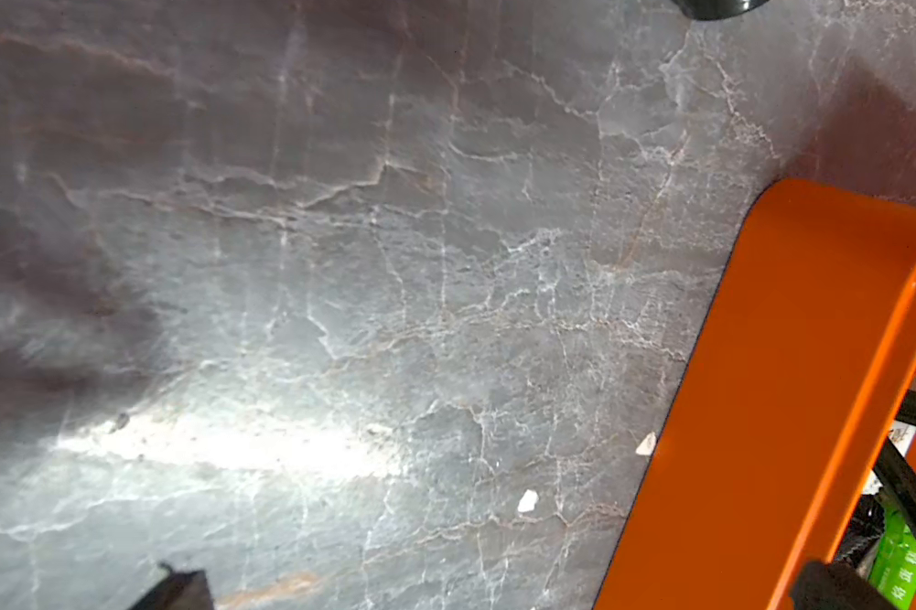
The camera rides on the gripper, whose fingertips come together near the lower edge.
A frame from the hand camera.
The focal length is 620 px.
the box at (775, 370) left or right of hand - Right
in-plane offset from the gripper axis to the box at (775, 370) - Right: 7.9 cm, down: 2.4 cm
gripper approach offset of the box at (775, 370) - 8.5 cm
